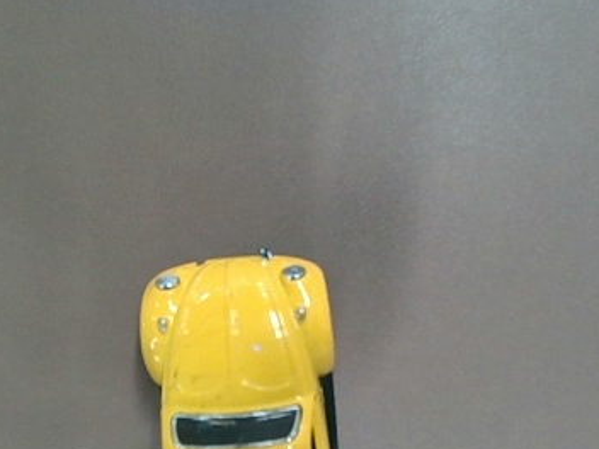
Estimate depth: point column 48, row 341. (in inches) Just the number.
7.4

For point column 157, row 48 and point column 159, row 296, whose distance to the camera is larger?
point column 157, row 48

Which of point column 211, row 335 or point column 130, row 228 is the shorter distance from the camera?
point column 211, row 335

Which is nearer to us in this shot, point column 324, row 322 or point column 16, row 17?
point column 324, row 322

